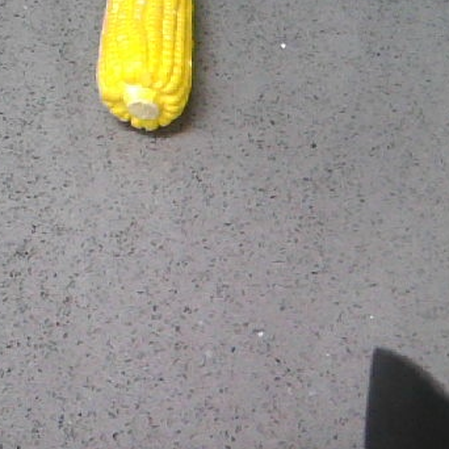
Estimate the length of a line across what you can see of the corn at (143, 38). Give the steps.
Real size ≈ 4.9 cm
Opposite edges: (101, 38), (192, 38)
Size in pixels = 192 − 101 = 91 px
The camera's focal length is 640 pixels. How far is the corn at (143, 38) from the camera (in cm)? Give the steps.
Depth = focal length × real size ÷ size in pixels = 640 × 4.9 ÷ 91 = 34.5 cm
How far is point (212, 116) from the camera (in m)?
0.37
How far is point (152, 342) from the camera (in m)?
0.30
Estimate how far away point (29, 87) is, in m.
0.38
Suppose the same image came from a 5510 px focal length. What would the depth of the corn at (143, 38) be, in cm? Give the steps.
Depth = focal length × real size ÷ size in pixels = 5510 × 4.9 ÷ 91 = 296.7 cm
